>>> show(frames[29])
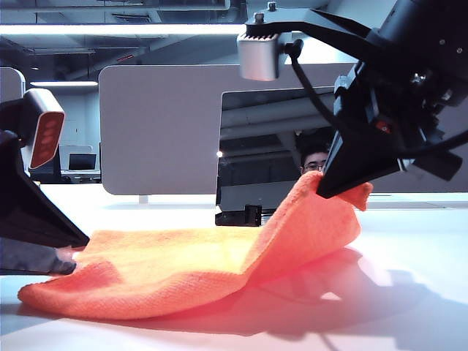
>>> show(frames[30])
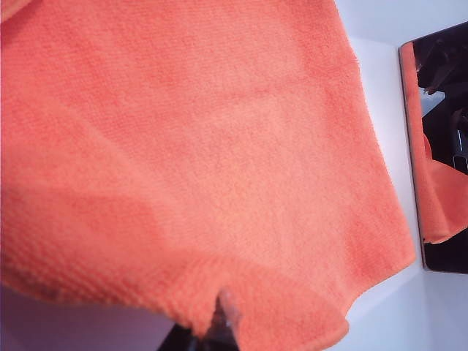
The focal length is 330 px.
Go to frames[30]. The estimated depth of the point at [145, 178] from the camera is 6.5 inches.
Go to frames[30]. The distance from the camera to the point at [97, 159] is 5.9 inches.
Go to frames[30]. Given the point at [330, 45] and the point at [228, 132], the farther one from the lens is the point at [330, 45].
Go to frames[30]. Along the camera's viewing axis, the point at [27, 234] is 4.4 inches out.
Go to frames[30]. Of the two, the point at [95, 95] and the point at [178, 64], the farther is the point at [178, 64].
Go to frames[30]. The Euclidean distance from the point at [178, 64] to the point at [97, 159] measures 2.8 inches.
